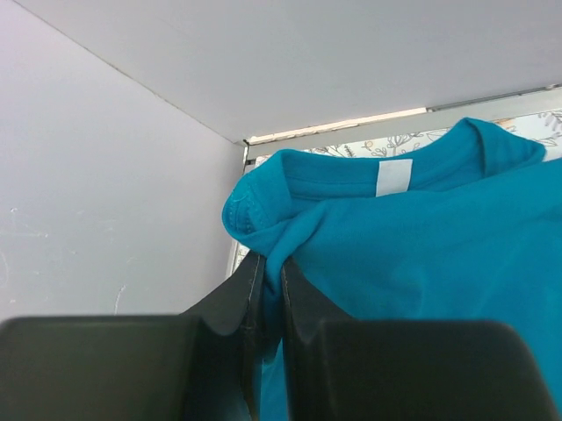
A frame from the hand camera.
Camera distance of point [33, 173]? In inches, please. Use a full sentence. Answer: In this image, the depth of point [33, 173] is roughly 11.4 in.
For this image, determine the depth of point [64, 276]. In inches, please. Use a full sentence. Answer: The z-distance from the camera to point [64, 276] is 12.0 in.
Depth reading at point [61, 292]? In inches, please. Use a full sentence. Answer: By my estimate, point [61, 292] is 11.9 in from the camera.
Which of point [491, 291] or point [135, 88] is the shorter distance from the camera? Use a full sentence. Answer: Looking at point [491, 291] and point [135, 88], the camera sits closer to point [491, 291].
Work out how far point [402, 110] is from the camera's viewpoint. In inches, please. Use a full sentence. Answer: From the lens, point [402, 110] is about 13.8 in away.
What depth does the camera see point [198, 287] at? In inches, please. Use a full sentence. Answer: In camera coordinates, point [198, 287] has a depth of 16.8 in.
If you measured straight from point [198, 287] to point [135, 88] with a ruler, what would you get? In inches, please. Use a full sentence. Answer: The distance from point [198, 287] to point [135, 88] is 9.5 in.
